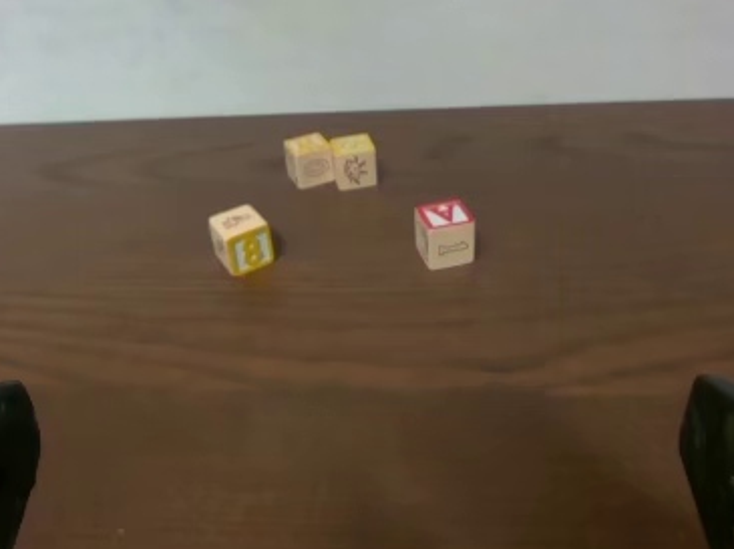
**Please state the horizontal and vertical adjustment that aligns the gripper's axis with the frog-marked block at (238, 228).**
left: 0.067 m; down: 0.111 m

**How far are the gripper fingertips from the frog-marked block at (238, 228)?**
0.309 m

